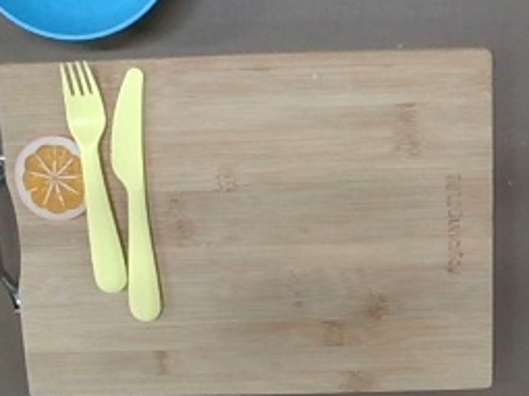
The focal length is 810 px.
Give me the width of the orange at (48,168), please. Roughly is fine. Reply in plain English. The breadth of the orange at (48,168) is about 5 cm.
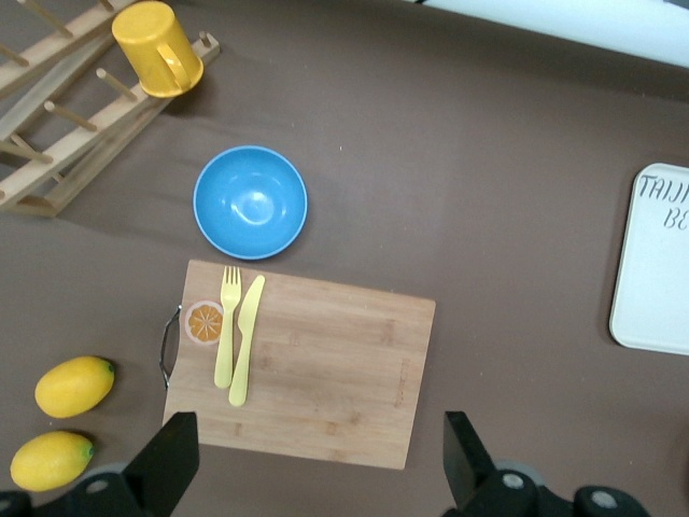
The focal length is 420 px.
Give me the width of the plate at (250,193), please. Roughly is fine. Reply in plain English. The breadth of the plate at (250,193) is about 13 cm.
